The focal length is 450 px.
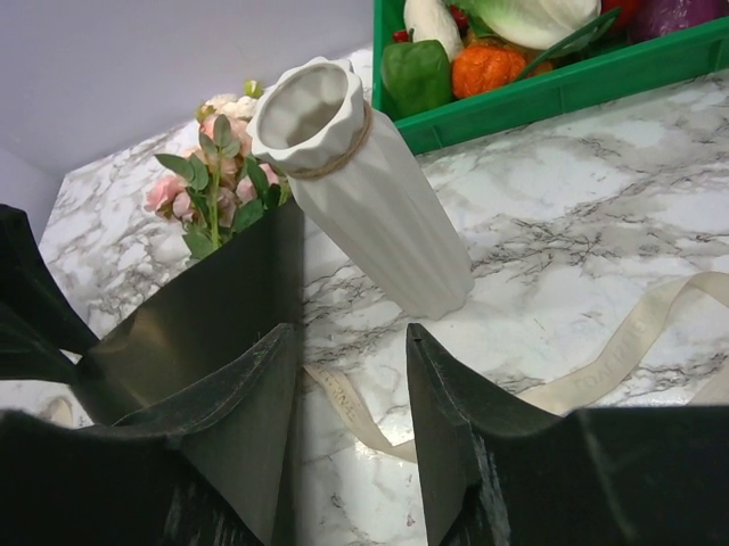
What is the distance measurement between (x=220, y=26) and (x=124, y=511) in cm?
70.2

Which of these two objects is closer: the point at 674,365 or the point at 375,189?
the point at 375,189

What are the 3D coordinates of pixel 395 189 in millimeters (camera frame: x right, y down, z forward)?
(17, -52, 269)

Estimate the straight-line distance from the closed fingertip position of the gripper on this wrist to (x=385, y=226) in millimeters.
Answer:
144

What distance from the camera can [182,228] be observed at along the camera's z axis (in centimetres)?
59.4

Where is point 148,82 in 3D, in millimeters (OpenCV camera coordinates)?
(-345, -305, 698)

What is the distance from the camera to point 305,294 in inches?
19.50

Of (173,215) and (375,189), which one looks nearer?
(375,189)

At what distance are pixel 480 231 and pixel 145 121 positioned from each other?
0.64 metres

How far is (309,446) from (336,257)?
0.20 m

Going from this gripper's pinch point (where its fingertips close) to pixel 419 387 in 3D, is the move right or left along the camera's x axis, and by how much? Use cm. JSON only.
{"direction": "right", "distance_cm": 1.9}

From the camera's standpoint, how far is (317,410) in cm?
43.0

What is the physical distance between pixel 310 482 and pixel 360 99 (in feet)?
1.09

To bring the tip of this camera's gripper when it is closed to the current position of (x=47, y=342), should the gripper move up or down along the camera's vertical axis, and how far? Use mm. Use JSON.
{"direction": "down", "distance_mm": 27}

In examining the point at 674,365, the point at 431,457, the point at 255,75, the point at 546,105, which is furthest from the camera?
the point at 255,75

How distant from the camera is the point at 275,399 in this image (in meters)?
0.12

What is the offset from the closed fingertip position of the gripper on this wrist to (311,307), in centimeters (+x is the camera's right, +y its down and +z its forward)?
(-5.4, 1.5, 33.5)

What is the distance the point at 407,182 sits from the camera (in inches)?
10.85

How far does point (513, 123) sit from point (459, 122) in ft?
0.19

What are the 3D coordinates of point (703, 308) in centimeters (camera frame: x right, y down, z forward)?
(25.0, 2.5, 32.8)

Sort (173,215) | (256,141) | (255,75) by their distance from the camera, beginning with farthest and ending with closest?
(255,75), (173,215), (256,141)

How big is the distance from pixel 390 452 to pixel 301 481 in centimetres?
9.0

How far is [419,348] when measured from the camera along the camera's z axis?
0.12m

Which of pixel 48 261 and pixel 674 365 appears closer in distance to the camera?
pixel 674 365

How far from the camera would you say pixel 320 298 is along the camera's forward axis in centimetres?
48.4

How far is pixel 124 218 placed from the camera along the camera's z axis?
71.7 cm

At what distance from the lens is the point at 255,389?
9.7cm
